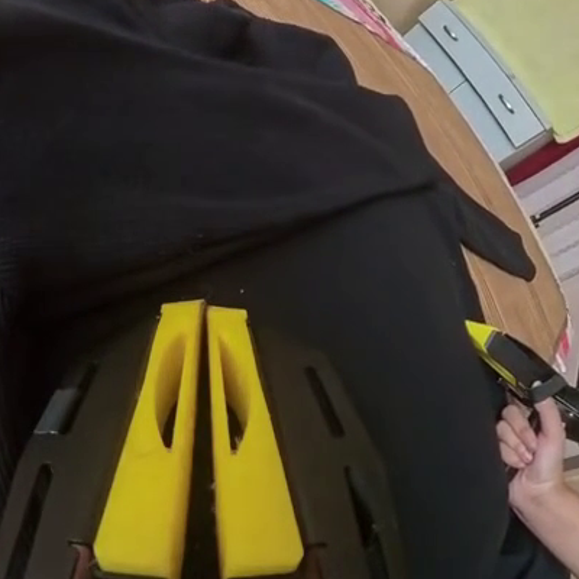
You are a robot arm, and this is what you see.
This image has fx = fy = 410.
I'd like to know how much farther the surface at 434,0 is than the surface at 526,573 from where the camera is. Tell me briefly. 1.87 m farther.
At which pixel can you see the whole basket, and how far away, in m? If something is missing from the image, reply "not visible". not visible
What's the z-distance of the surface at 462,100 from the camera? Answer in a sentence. I'd estimate 2.26 m.
